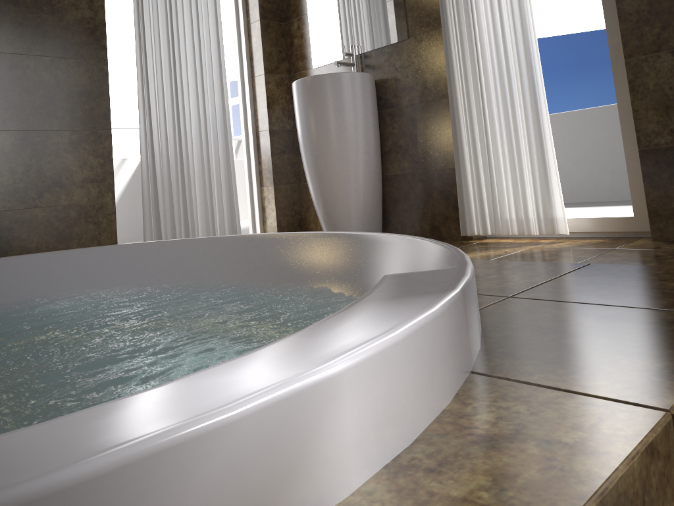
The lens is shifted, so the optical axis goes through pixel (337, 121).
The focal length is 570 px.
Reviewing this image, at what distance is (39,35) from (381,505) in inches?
112

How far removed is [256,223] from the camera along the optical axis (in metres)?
3.63

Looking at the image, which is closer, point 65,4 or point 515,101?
point 515,101

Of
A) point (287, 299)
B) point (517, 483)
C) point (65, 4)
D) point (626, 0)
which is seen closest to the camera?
point (517, 483)

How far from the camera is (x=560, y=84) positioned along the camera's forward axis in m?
16.2

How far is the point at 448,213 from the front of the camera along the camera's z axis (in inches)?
112

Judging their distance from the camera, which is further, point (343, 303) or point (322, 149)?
point (322, 149)

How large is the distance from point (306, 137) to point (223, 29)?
1.30 m

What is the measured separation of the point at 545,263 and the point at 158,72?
2.38 m

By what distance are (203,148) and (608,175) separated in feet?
11.3

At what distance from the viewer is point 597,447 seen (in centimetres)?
42

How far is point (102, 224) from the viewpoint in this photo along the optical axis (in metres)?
2.79

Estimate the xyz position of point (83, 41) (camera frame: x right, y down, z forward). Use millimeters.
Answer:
(-1272, -406, 2860)

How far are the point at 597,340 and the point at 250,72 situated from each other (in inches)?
127

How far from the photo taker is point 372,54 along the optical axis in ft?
10.6

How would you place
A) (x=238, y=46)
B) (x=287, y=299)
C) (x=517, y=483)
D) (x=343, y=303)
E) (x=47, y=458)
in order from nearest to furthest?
(x=47, y=458) → (x=517, y=483) → (x=343, y=303) → (x=287, y=299) → (x=238, y=46)

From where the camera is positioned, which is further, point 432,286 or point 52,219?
point 52,219

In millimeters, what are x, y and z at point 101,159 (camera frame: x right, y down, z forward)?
(-1173, 188, 2835)

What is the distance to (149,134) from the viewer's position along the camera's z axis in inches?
117

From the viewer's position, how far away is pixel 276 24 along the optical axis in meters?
3.76

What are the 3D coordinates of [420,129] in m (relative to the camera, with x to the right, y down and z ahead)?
(0.44, 0.04, 2.99)

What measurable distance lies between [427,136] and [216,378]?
261 cm

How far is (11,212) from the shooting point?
253cm
